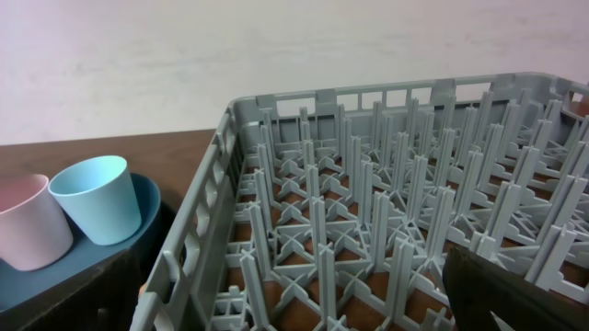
which of the grey rack at column 198, row 231 and point column 193, row 58 does the camera see from farther away
Answer:
point column 193, row 58
which of point column 320, row 45 and point column 445, row 191 does the camera see from farther away
Answer:
point column 320, row 45
which of point column 377, row 108 and point column 309, row 23 does the camera see from farther away
Answer:
point column 309, row 23
which of point column 477, row 63 and point column 63, row 253 does the camera see from farther away
Answer:
point column 477, row 63
